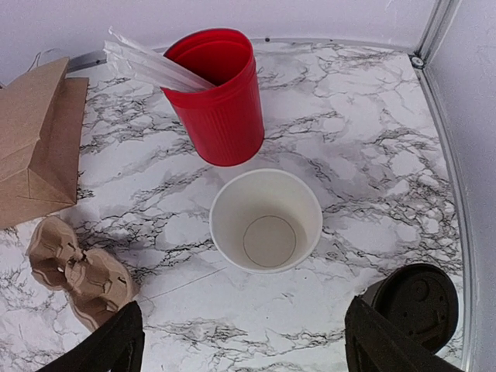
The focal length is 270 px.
Q1. Move the jaws to point at the red cup: how far each way?
A) 21 millimetres left, 31 millimetres up
B) 21 millimetres left, 31 millimetres down
C) 21 millimetres right, 31 millimetres up
D) 21 millimetres right, 31 millimetres down
A1. A) 21 millimetres left, 31 millimetres up

Q2. Ignoring left-right and up-down, how far ahead of the fingers along the approach axis is the red cup?
A) 213 millimetres
B) 800 millimetres
C) 413 millimetres
A2. A) 213 millimetres

